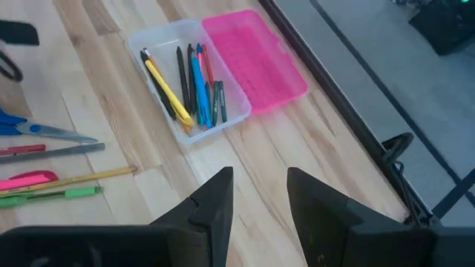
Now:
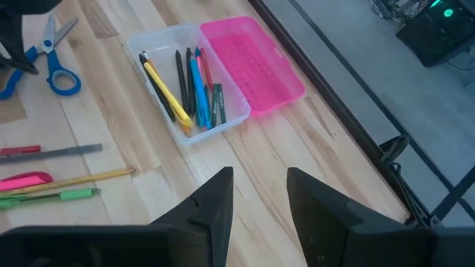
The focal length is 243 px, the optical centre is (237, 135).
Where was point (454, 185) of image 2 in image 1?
[461, 178]
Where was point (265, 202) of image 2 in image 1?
[264, 200]
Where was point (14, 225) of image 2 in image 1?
[19, 223]
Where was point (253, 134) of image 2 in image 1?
[254, 132]
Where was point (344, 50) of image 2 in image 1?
[353, 38]
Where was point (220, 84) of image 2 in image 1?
[221, 82]
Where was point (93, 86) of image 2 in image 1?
[95, 84]
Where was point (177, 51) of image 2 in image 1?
[178, 47]
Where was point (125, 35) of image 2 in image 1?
[127, 31]
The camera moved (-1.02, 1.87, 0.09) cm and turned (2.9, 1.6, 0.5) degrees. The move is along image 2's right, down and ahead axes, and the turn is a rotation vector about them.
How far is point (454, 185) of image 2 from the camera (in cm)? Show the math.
Same point in image 1: (461, 178)
Lens distortion: small
Without the rotation = (461, 178) rotated by (-2.9, -1.6, -0.5) degrees = (451, 188)
Parallax in x = 451 - 454 = -3 px, too small to triangulate
Depth by eye: about 166.8 cm
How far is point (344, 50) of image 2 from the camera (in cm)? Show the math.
Same point in image 1: (353, 38)
Lens distortion: small
Without the rotation = (353, 38) rotated by (-2.9, -1.6, -0.5) degrees = (342, 52)
Parallax in x = 342 - 344 = -2 px, too small to triangulate
Depth by eye: about 201.5 cm
